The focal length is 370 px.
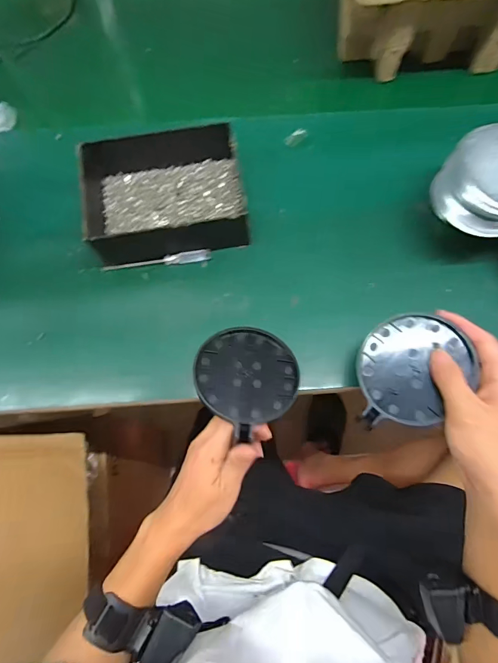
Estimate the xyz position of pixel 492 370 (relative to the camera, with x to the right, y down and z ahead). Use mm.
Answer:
(200, 32, 287)

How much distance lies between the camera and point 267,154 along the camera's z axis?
45.9cm

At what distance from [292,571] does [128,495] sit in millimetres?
419

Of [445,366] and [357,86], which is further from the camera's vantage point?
[357,86]

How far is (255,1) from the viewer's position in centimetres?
65.7

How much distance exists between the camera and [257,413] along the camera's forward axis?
0.337 meters

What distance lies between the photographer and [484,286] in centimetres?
40.6

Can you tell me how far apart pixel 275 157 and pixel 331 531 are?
0.485 metres

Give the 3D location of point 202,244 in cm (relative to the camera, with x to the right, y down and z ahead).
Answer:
(-5.0, -9.7, 43.5)

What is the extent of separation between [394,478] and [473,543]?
1.242ft

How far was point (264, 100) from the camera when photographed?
0.730m

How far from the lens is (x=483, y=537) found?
293mm

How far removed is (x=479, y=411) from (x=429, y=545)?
0.262 meters

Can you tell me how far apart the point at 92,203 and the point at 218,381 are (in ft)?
0.843

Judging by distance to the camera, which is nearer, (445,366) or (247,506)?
(445,366)

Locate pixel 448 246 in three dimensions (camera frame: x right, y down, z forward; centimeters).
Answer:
(23.0, -9.6, 41.5)

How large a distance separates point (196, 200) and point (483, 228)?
0.308 meters

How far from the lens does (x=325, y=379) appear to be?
1.561 feet

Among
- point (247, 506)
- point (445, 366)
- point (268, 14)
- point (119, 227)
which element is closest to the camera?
point (445, 366)

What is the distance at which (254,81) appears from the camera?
2.362 ft

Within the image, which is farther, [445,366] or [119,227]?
[119,227]

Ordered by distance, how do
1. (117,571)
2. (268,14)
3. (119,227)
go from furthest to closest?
1. (268,14)
2. (119,227)
3. (117,571)

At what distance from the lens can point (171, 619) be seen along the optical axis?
0.319 metres
